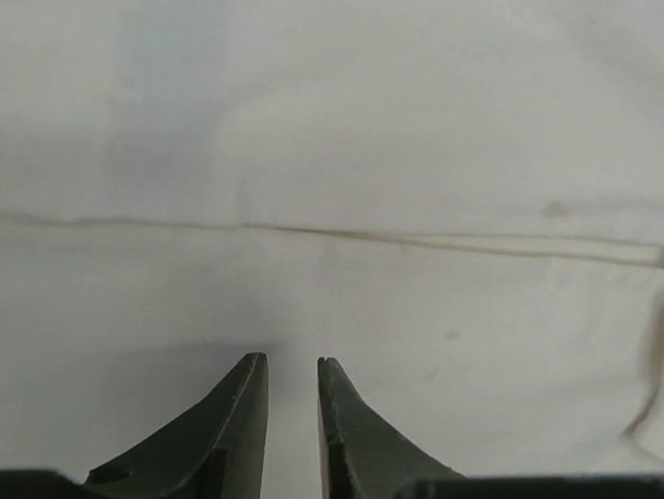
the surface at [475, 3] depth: 17.7 cm
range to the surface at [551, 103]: 19.4 cm
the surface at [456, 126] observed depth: 18.2 cm
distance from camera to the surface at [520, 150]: 19.3 cm
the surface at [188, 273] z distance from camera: 15.7 cm
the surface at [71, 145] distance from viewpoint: 14.1 cm
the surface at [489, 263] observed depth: 19.5 cm
